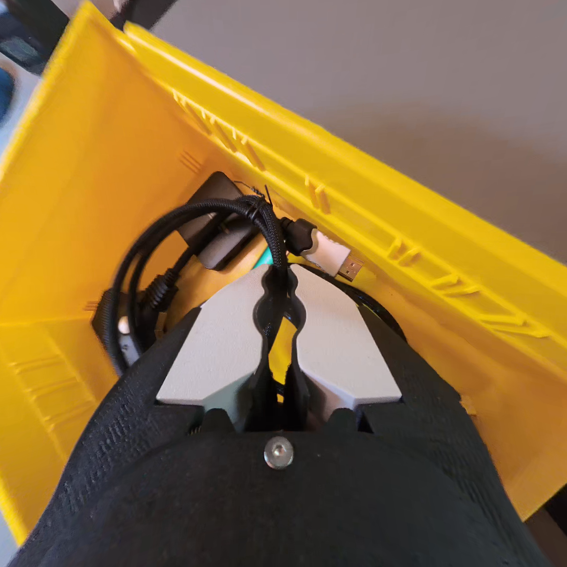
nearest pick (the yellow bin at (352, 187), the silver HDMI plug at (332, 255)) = The yellow bin.
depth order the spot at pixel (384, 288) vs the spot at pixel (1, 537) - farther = The spot at pixel (1, 537).
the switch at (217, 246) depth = 19.0 centimeters.
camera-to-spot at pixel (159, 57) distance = 10.6 centimeters.
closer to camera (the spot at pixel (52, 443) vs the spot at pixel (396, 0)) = The spot at pixel (52, 443).
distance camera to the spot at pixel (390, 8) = 17.9 centimeters.
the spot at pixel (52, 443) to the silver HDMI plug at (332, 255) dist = 19.3 centimeters.
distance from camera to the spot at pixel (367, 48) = 18.2 centimeters.
